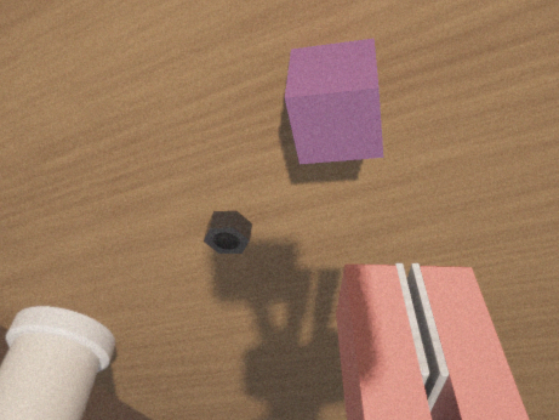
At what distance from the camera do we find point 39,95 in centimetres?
25.1

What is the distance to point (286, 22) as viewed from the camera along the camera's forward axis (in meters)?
0.209

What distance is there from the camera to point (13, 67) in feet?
0.785

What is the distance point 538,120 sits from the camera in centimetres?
23.8

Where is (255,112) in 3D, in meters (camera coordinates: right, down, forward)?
(-0.012, -0.049, 0.248)

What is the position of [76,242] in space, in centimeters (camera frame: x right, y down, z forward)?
(-14.2, 2.2, 34.8)

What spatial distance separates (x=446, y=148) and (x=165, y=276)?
0.721 feet

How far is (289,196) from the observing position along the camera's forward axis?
0.961ft

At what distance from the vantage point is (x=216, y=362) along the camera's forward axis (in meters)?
0.474

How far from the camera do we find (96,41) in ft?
0.736

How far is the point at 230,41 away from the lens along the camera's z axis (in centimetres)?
21.9

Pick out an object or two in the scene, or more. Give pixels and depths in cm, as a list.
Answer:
- cube (335, 102): 19.5 cm
- nut (232, 226): 29.9 cm
